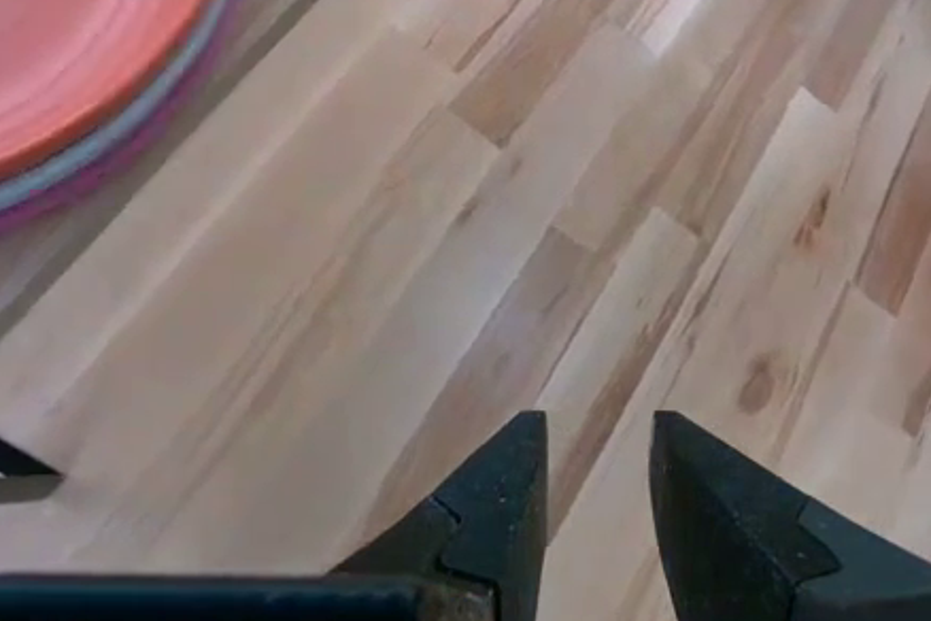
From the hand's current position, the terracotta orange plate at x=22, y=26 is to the left.
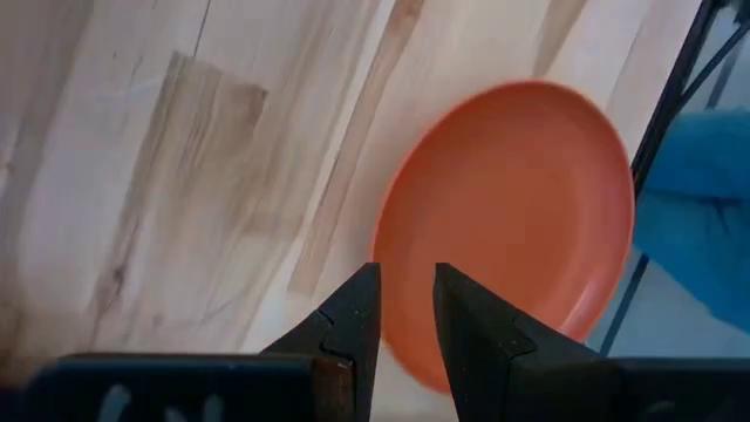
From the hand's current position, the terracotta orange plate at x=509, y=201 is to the right.
